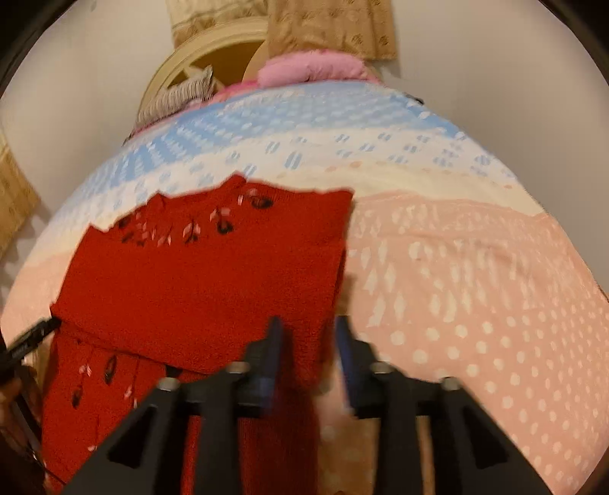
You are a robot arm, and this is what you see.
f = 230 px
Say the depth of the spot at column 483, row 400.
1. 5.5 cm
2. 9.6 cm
2. 9.6 cm
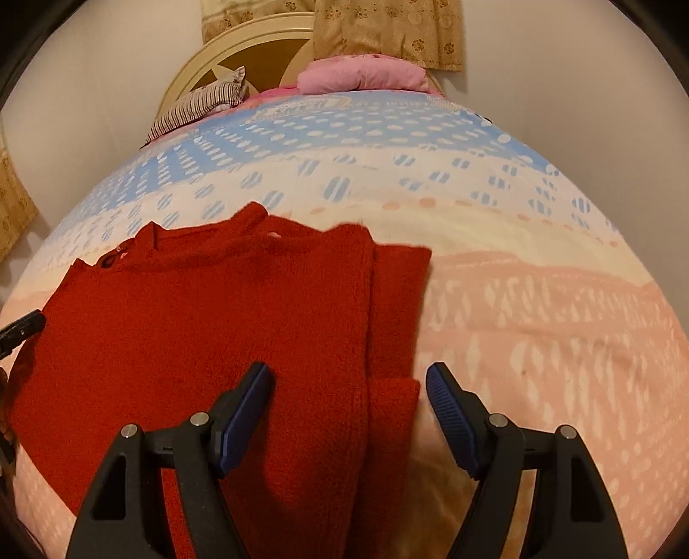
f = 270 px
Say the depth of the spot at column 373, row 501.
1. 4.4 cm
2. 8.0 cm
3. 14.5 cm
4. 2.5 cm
2. 8.0 cm
